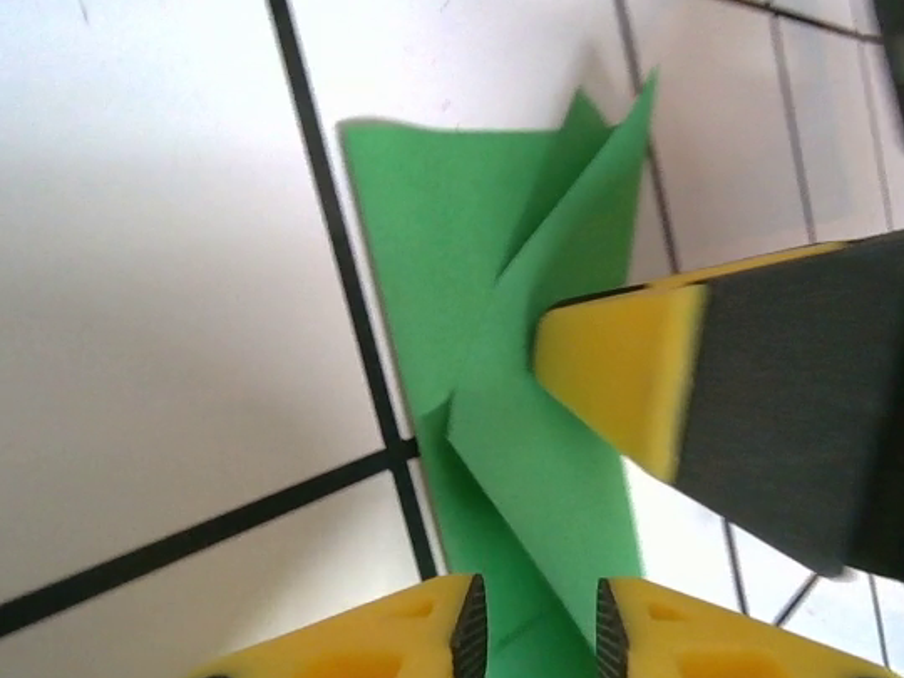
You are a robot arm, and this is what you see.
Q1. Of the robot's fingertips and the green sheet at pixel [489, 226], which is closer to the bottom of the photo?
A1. The robot's fingertips are closer to the bottom edge than the green sheet at pixel [489, 226].

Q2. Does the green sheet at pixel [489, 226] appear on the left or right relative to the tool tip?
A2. For alignment with the green sheet at pixel [489, 226], the direction of travel is left.

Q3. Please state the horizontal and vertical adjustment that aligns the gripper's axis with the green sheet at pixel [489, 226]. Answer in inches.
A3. The in-plane displacement from the gripper axis to the green sheet at pixel [489, 226] amounts to 0.4 inches left and 1.5 inches up.

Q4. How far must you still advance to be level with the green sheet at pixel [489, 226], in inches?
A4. Measured along the approach axis, the fingertips are short of the green sheet at pixel [489, 226] by 2.5 inches.

